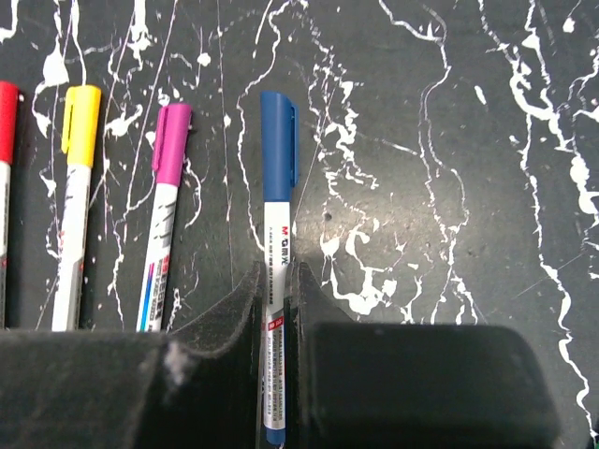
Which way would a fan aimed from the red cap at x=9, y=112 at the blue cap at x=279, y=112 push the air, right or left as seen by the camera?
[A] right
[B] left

[A]

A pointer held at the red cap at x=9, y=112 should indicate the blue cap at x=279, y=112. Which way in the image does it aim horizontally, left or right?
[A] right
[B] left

[A]

